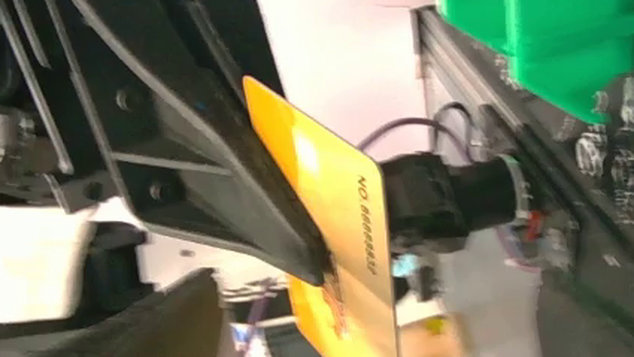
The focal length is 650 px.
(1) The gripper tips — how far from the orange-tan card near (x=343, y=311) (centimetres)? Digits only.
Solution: 1.6
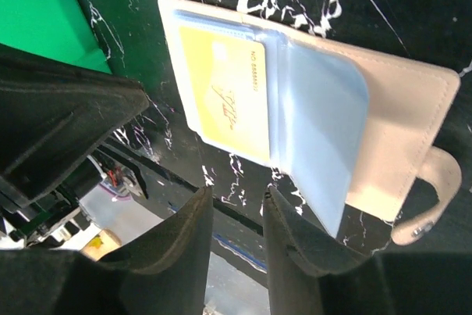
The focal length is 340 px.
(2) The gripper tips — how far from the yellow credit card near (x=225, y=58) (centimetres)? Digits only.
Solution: 7.4
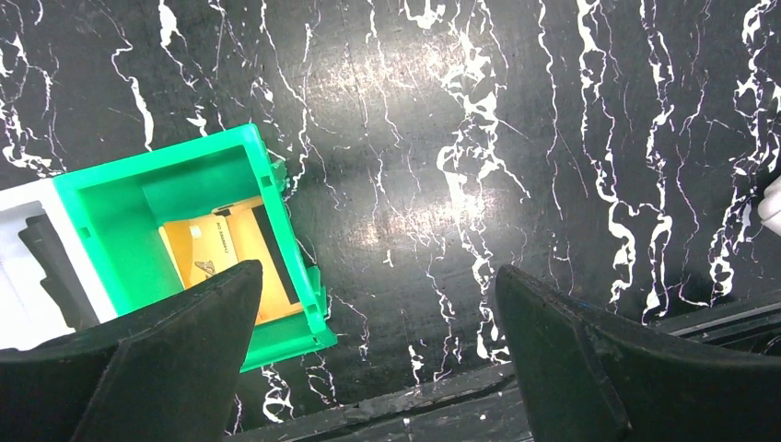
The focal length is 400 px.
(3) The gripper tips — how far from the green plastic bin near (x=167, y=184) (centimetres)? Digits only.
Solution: 23.2
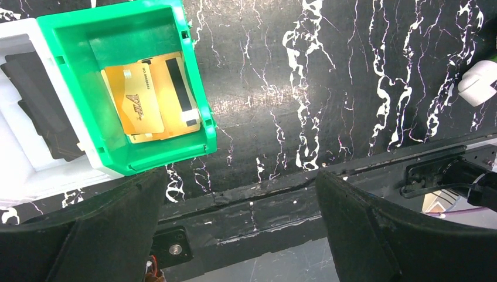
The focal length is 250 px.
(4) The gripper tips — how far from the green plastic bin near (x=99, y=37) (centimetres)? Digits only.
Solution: 25.1
